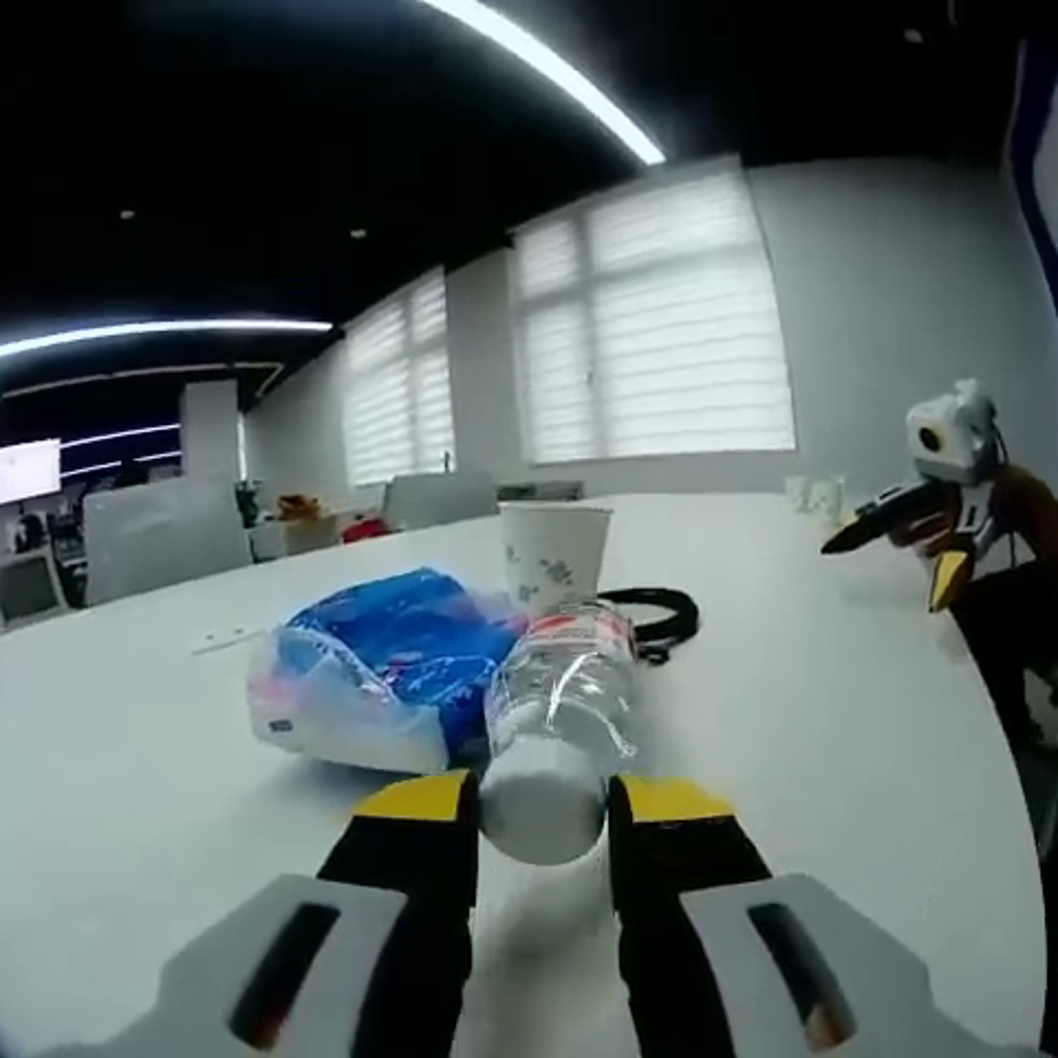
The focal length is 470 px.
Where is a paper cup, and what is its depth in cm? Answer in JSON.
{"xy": [554, 541], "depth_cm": 28.4}
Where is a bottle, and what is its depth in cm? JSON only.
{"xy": [574, 732], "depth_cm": 12.5}
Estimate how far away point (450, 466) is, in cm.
349.5
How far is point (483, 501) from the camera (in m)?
1.841
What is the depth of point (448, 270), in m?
3.105
